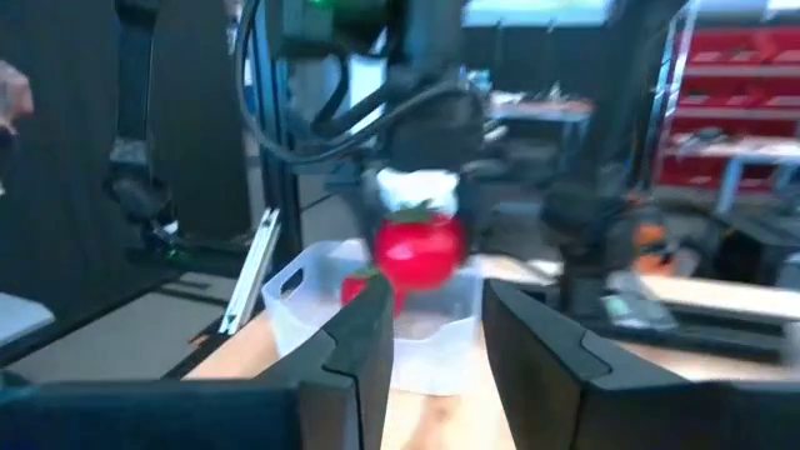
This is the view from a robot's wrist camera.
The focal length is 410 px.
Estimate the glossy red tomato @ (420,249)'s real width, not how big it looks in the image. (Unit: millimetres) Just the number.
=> 68
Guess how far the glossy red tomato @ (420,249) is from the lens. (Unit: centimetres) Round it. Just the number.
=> 29
